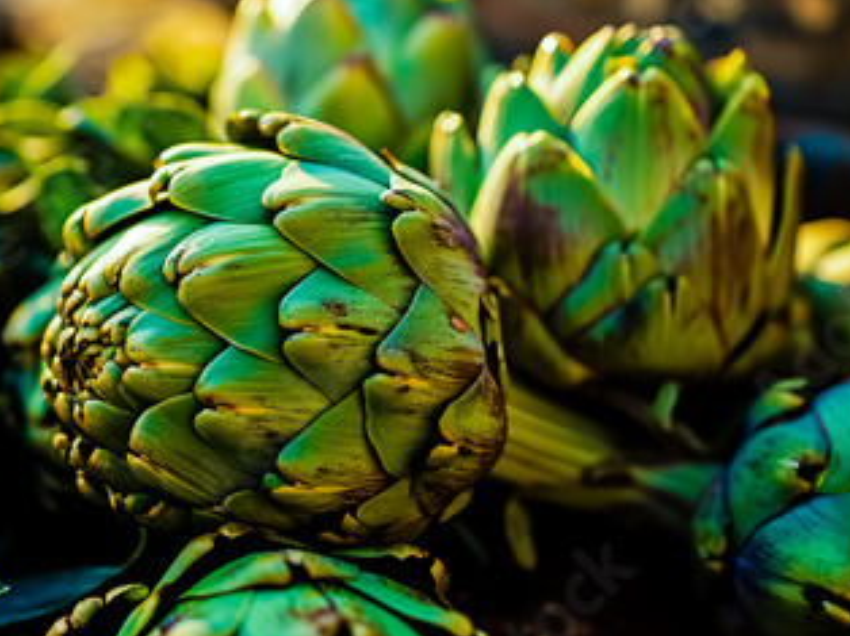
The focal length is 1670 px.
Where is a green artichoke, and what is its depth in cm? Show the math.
Location: (274, 342)
Edges: (58, 304), (496, 380)
Size in pixels = √((496 - 58)² + (380 - 304)²) = 445 px
True size ≈ 9.4 cm
Distance = focal length × true size / size in pixels = 1670 × 9.4 / 445 = 35.3 cm
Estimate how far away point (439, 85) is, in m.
0.46
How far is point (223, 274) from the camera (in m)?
0.35
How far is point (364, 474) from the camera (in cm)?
35.0
